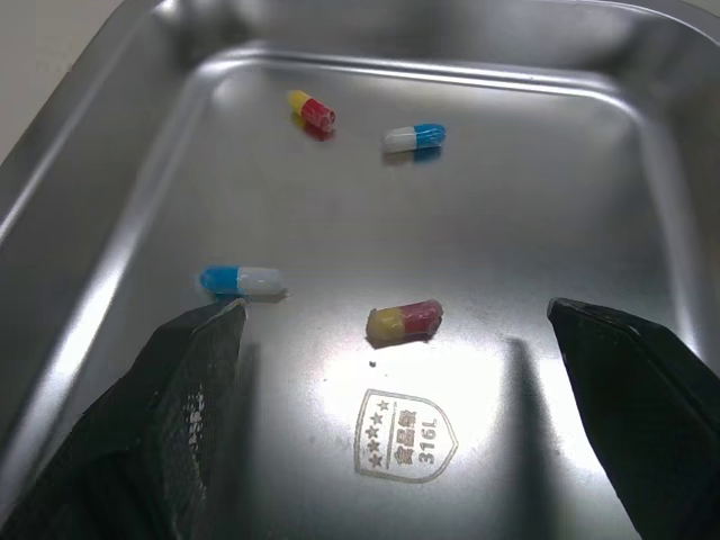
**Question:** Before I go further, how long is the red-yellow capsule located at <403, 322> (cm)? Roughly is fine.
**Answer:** 2

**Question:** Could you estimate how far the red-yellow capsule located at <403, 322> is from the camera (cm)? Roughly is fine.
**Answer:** 11

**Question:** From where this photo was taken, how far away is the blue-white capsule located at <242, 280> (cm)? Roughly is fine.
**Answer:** 12

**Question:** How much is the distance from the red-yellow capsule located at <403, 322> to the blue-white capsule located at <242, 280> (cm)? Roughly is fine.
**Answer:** 4

